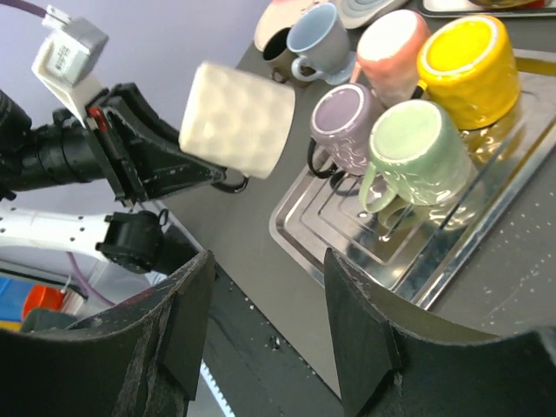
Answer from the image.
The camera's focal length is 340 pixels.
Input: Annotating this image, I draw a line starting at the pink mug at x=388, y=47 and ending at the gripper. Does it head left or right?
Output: left
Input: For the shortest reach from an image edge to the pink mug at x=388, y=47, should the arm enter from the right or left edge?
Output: right
